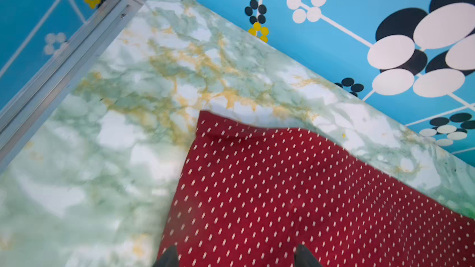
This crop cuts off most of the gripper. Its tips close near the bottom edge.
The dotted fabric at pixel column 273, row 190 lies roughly eighteen centimetres from the fingertips.
